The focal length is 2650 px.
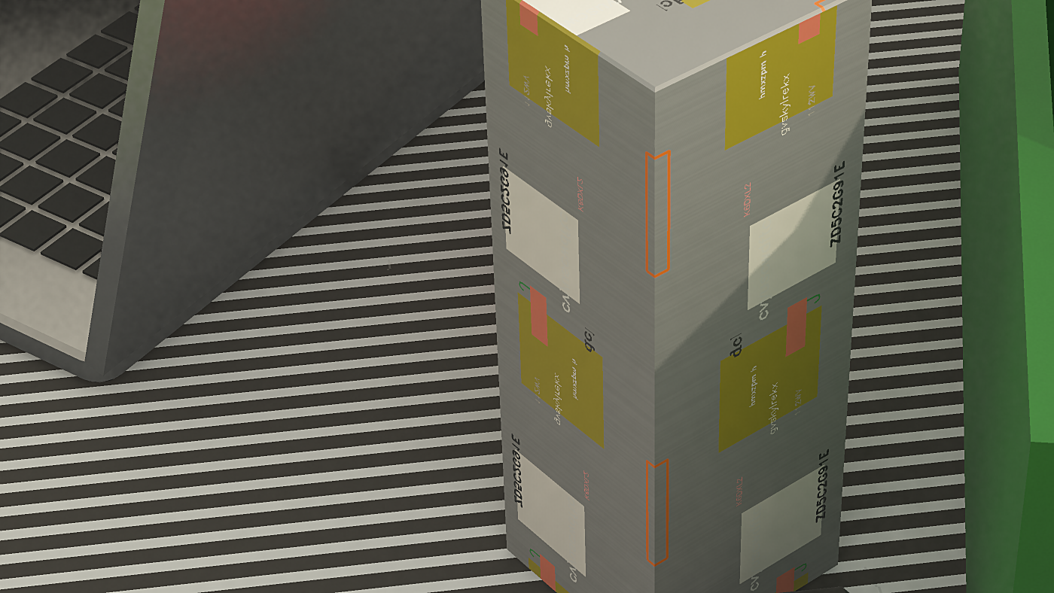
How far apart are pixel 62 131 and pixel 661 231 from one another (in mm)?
359

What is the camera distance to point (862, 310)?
2.861 feet

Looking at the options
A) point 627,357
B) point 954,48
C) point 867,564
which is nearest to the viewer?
point 627,357

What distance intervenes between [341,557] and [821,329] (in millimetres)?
169

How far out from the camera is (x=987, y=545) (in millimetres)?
687

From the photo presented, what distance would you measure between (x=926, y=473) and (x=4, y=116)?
36.2 centimetres

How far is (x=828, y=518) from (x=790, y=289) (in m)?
0.096

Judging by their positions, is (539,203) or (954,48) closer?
(539,203)

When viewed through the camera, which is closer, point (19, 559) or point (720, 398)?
point (720, 398)

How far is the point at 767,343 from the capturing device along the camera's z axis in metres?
0.700

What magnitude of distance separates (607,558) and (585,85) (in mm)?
156

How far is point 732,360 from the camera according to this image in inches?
27.32

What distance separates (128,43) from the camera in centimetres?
99.0

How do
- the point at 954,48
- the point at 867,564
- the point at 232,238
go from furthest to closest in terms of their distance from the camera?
the point at 954,48
the point at 232,238
the point at 867,564

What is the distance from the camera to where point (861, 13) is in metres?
0.657

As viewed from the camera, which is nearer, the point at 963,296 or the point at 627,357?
the point at 627,357

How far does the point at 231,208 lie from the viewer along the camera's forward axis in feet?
2.795

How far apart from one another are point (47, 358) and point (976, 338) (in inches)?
11.77

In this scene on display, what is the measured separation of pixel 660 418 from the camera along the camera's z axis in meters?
0.686

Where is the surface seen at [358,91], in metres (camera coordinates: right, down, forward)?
(-0.056, -0.069, 0.885)

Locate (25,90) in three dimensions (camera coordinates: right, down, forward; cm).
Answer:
(-18.3, -7.5, 96.6)

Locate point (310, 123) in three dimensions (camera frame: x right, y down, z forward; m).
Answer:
(-0.071, -0.057, 0.865)

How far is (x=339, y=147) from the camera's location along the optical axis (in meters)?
0.900
